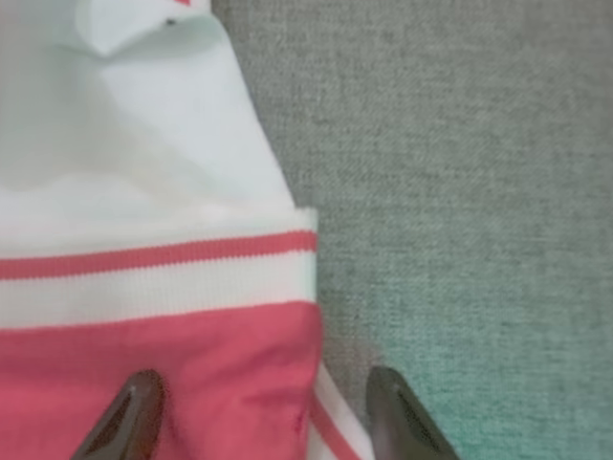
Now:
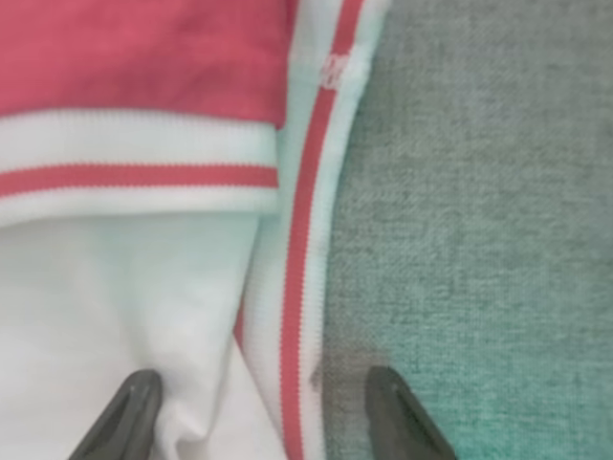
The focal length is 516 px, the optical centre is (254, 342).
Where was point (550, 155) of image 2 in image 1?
[507, 408]
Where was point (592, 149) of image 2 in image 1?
[545, 402]
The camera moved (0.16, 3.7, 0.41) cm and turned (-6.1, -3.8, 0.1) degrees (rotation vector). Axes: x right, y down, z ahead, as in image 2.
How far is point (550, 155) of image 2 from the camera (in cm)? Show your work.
Match in image 1: (507, 408)
Lens distortion: small
With the camera's turn undone = (507, 408) rotated by (6.1, 3.8, -0.1) degrees = (549, 354)
Parallax in y = 354 - 155 = 199 px
Pixels from centre = 354 - 342 = 12 px
Depth = (focal length * move down - pixels from centre * move ahead) / parallax = (516 * 3.7 - 12 * 0.41) / 199 = (1909.2 - 4.92) / 199 = 1904.28 / 199 = 9.6 cm
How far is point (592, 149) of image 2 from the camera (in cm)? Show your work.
Match in image 1: (545, 402)
Lens distortion: small
With the camera's turn undone = (545, 402) rotated by (6.1, 3.8, -0.1) degrees = (590, 348)
Parallax in y = 348 - 149 = 199 px
Pixels from centre = 348 - 342 = 6 px
Depth = (focal length * move down - pixels from centre * move ahead) / parallax = (516 * 3.7 - 6 * 0.41) / 199 = (1909.2 - 2.46) / 199 = 1906.74 / 199 = 9.6 cm
